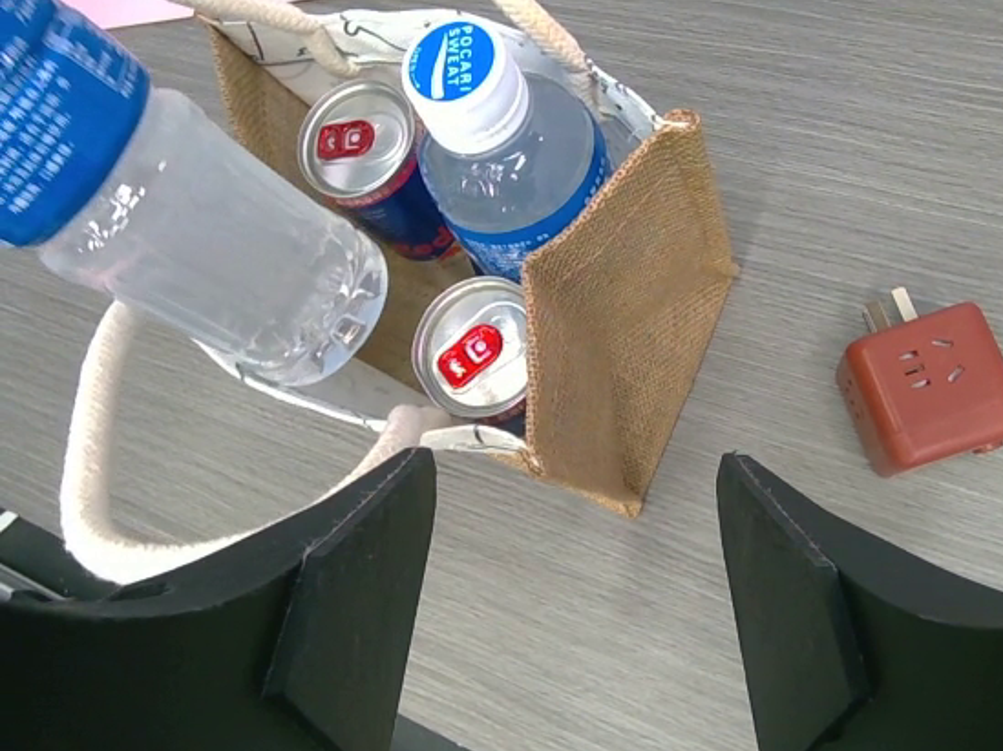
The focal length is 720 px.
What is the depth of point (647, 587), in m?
0.350
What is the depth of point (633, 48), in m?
0.411
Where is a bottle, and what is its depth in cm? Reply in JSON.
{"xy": [136, 200], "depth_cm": 19.0}
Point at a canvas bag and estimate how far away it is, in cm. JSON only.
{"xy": [627, 291], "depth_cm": 28.8}
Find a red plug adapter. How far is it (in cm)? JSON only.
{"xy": [927, 386], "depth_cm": 28.5}
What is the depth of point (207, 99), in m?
0.477
